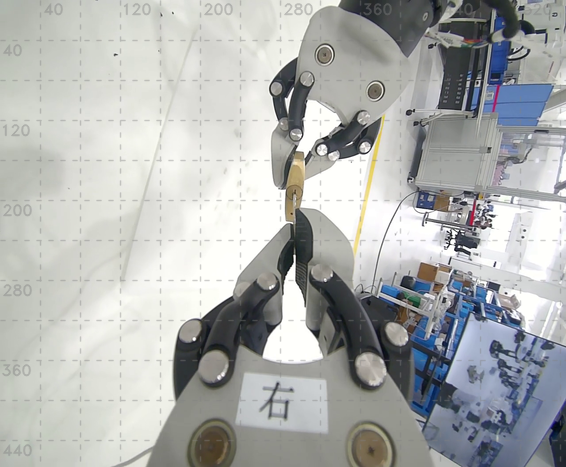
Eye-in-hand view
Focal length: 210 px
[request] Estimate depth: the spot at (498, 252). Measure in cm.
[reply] approx. 508.1cm
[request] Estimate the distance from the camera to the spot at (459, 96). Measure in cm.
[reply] approx. 218.7cm
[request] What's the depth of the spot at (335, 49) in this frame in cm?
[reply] approx. 13.0cm
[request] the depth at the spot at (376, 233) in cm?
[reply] approx. 247.1cm
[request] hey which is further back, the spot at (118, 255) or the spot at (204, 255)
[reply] the spot at (204, 255)
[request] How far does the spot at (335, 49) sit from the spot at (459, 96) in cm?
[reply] approx. 307.2cm
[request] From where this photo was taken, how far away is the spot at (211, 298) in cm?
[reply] approx. 28.6cm
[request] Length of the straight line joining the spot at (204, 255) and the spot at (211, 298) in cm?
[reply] approx. 6.4cm
